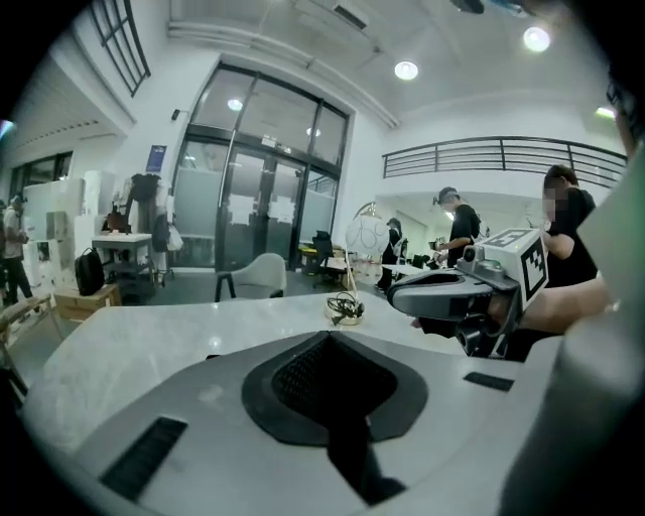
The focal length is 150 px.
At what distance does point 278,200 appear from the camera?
3.011 metres

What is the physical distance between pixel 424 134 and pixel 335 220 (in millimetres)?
3284

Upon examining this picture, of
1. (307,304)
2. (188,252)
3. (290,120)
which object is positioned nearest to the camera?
(307,304)

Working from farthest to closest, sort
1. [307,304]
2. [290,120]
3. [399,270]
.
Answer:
[290,120] > [399,270] > [307,304]

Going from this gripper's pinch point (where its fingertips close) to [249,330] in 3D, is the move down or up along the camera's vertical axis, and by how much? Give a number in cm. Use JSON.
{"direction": "down", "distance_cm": 15.0}

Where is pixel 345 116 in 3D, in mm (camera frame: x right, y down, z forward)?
(533, -3934, 3329)

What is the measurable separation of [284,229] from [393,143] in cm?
398.7

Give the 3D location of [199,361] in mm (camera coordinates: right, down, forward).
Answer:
(-268, 220, 228)

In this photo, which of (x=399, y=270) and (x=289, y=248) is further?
(x=289, y=248)

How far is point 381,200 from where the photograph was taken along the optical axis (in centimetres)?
423.9

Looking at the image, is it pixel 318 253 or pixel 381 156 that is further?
pixel 381 156

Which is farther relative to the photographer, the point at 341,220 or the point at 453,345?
the point at 341,220

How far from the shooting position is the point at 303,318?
0.487 meters

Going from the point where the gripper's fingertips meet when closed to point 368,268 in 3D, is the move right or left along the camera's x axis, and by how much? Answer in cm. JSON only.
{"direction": "right", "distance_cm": 98.4}

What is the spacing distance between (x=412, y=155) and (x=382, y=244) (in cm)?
432.9

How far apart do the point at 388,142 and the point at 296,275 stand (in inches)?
184.00

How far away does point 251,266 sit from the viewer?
1.160m

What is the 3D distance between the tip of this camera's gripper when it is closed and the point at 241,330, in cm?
38.2

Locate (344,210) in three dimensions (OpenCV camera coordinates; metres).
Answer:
(0.441, -1.147, 3.589)

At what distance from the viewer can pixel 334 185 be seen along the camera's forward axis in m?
3.684

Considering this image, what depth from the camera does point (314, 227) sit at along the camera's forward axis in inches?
143.45

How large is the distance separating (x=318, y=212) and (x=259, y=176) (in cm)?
156.0

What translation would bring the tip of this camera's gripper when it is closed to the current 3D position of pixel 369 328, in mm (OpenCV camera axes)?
(141, 190, 375)

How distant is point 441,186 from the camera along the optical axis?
2.640m

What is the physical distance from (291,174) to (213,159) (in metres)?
1.597

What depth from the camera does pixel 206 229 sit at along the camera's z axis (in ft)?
7.786

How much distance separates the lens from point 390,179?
3729 mm
